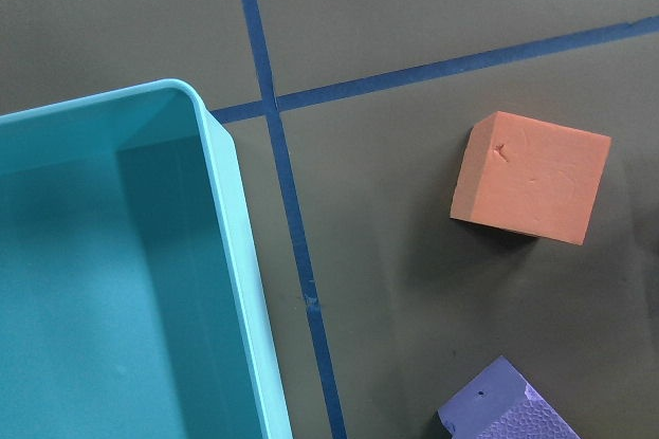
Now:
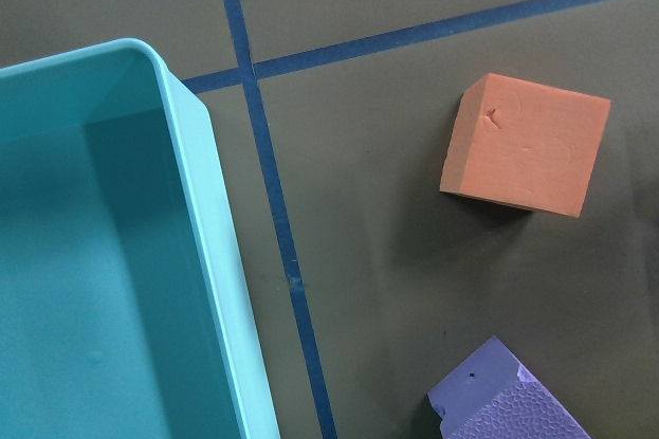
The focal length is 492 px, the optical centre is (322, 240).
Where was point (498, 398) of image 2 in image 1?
[507, 415]
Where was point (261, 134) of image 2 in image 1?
[282, 162]
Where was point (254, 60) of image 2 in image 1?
[277, 94]
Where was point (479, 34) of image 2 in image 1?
[488, 72]
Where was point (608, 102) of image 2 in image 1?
[609, 138]
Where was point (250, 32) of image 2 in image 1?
[273, 68]
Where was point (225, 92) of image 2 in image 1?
[249, 123]
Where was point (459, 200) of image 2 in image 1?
[468, 226]
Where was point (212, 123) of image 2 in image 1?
[236, 151]
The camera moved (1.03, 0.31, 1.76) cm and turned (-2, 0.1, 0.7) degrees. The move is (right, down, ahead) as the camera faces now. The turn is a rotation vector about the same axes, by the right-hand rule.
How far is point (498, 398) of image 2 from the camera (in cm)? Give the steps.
Same point in image 1: (507, 415)
Lens distortion: small
Corrected for the turn = (507, 415) rotated by (2, -0.1, -0.7) degrees = (506, 394)
Parallax in x = 506 - 498 = 8 px, too small to triangulate
Depth by eye ≈ 26.3 cm
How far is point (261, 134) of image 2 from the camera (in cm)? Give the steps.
Same point in image 1: (282, 162)
Lens distortion: small
Corrected for the turn = (282, 162) rotated by (2, -0.1, -0.7) degrees = (280, 145)
Parallax in x = 280 - 261 = 19 px
Pixels from centre = 280 - 322 = -42 px
Depth = (focal length × move right - pixels from centre × move ahead) / parallax = (492 × 1.03 - (-42) × 1.76) / 19 = (506.76 - (-73.92)) / 19 = 580.68 / 19 = 30.6 cm
